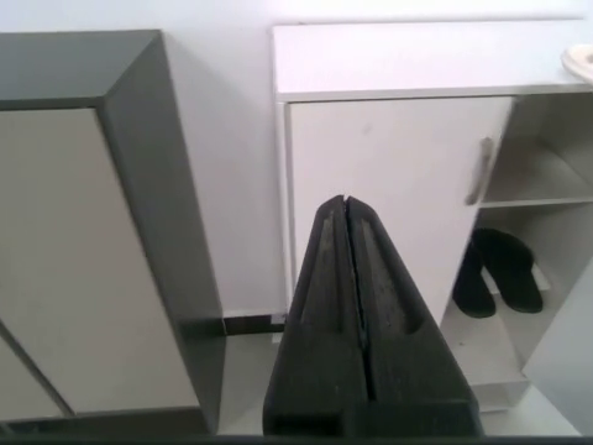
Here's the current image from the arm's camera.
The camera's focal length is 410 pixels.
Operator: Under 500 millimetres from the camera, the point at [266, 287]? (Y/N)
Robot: N
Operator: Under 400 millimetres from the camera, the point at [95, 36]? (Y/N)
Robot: N
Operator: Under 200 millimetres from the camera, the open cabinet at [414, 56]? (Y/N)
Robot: N
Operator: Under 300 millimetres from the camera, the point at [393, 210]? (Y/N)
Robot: N
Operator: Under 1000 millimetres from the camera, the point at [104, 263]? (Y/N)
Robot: Y
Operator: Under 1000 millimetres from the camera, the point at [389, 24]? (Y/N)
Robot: Y
